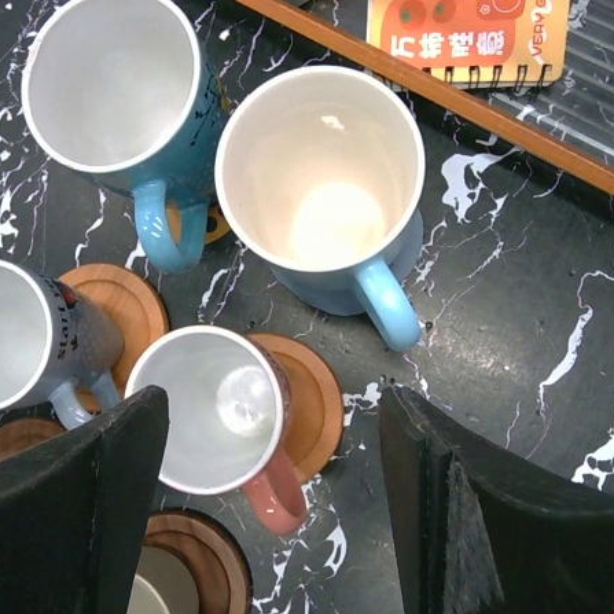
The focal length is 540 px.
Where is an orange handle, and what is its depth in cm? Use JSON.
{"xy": [275, 493], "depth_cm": 23.1}
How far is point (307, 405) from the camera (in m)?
0.302
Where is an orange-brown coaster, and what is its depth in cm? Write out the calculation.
Position in the image: (315, 431)
Edges: (287, 338), (326, 461)
Size in the image = √((326 − 287)² + (461 − 338)²) = 129 px
Physical size ≈ 7.2 cm
Depth = focal length × physical size ÷ size in the image = 540 × 7.2 ÷ 129 = 30.1 cm
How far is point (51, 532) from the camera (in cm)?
7.6
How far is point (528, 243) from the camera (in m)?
0.297
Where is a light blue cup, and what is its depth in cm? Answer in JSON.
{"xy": [122, 95], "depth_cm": 27.3}
